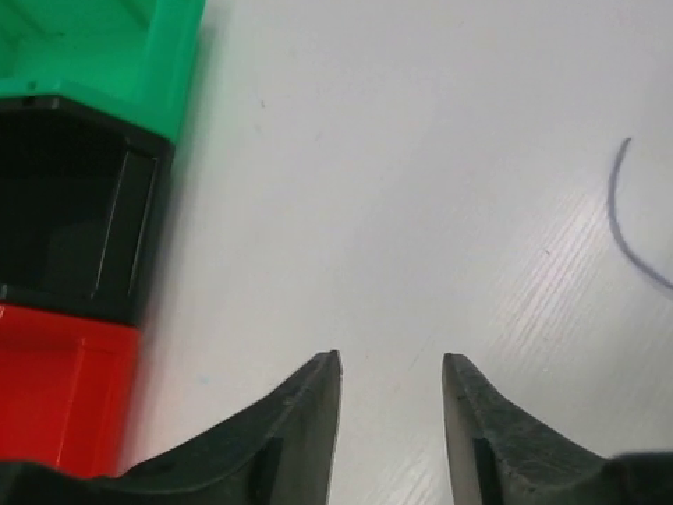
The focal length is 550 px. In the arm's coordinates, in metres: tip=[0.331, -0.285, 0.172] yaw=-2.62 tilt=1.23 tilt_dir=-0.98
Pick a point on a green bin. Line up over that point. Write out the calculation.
Green bin: at (96, 32)
Going straight down, the gripper lands at: (456, 424)
Error right in the picture ≈ -0.258 m
Error up in the picture ≈ 0.292 m
Picture right, in the arm's axes = (cos(yaw), sin(yaw)) = (cos(-2.62), sin(-2.62)) = (-0.867, -0.498)
Picture up, in the arm's axes = (-sin(yaw), cos(yaw)) = (0.498, -0.867)
Move = error right * picture right + error up * picture up = -0.258 * (-0.867, -0.498) + 0.292 * (0.498, -0.867) = (0.369, -0.125) m
Target = tip + move = (0.331, -0.285) + (0.369, -0.125) = (0.700, -0.410) m
Distance to move = sqrt(0.369^2 + (-0.125)^2) = 0.390 m
Lined up to begin with (within 0.02 m)? 0.390 >= 0.02, so no
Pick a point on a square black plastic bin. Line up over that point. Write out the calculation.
Square black plastic bin: at (66, 183)
Going straight down, the gripper lands at: (456, 424)
Error right in the picture ≈ -0.268 m
Error up in the picture ≈ 0.171 m
Picture right, in the arm's axes = (cos(yaw), sin(yaw)) = (cos(-2.62), sin(-2.62)) = (-0.867, -0.498)
Picture up, in the arm's axes = (-sin(yaw), cos(yaw)) = (0.498, -0.867)
Move = error right * picture right + error up * picture up = -0.268 * (-0.867, -0.498) + 0.171 * (0.498, -0.867) = (0.318, -0.015) m
Target = tip + move = (0.331, -0.285) + (0.318, -0.015) = (0.649, -0.300) m
Distance to move = sqrt(0.318^2 + (-0.015)^2) = 0.318 m
Lined up to begin with (within 0.02 m)? 0.318 >= 0.02, so no
